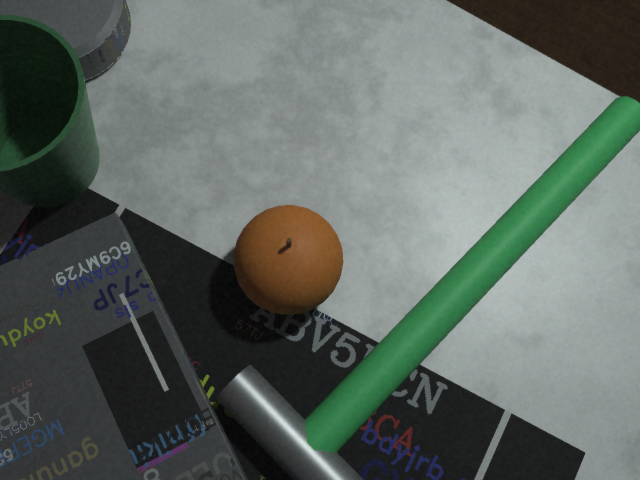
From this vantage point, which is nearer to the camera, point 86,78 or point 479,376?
point 479,376

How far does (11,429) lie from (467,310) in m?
0.257

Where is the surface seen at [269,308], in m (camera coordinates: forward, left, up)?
(0.410, 0.028, -0.038)

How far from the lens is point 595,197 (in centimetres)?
47.4

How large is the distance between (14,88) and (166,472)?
0.779 ft

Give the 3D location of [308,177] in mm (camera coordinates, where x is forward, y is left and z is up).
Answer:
(469, 7, 39)

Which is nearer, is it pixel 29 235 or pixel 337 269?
pixel 337 269

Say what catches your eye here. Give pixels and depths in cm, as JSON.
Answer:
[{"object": "cup", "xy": [42, 116], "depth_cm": 46.7}]

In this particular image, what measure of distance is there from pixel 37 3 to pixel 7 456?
26.6 centimetres

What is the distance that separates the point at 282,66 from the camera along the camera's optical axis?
1.610 feet

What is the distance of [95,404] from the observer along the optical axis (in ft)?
1.307

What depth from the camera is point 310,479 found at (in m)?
0.394

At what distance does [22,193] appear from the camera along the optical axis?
0.414 metres

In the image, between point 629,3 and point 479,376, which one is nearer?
point 479,376

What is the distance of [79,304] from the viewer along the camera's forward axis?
413 mm

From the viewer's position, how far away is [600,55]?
5.147 ft

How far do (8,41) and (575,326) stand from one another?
0.363 m

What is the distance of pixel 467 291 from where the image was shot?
0.427 meters
